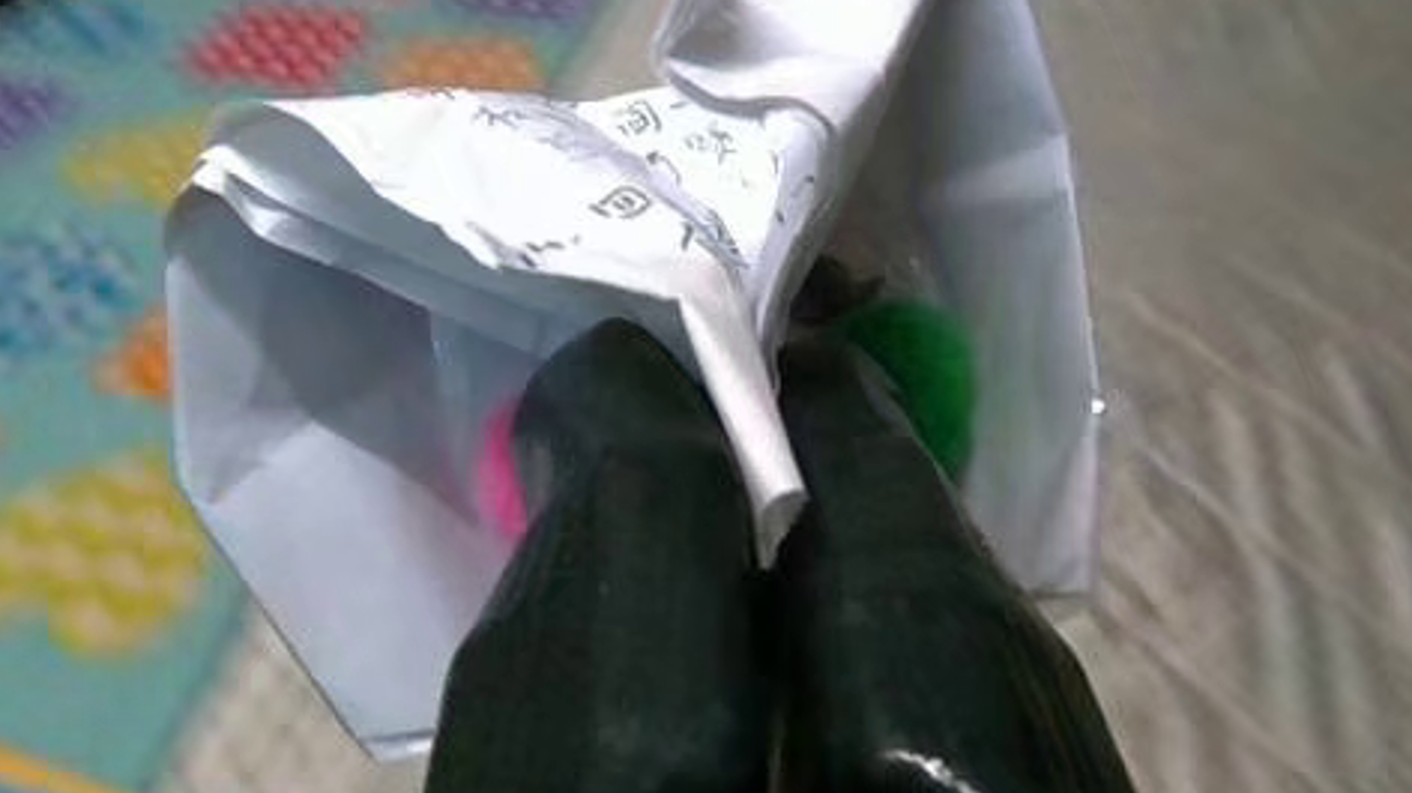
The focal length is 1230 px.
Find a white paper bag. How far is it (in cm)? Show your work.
Location: (387, 252)
Edge pixels: (173, 404), (1073, 193)
Size in pixels = √((1073 − 173)² + (404 − 193)²) = 924 px
Physical size ≈ 9.0 cm
Depth = focal length × physical size ÷ size in pixels = 1230 × 9.0 ÷ 924 = 12.0 cm
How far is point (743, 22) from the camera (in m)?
0.120
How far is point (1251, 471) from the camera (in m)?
0.620
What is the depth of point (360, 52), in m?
0.960
